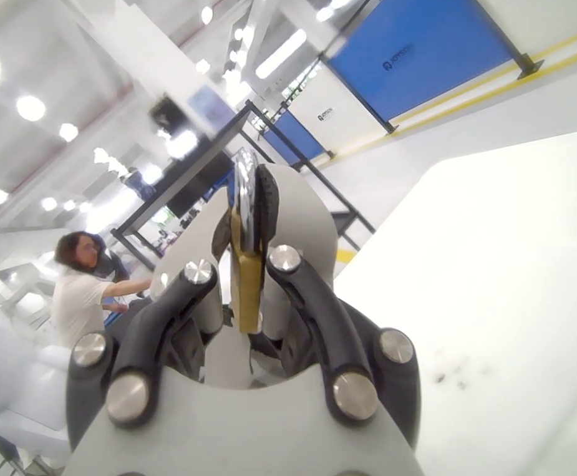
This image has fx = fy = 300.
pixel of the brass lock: column 249, row 277
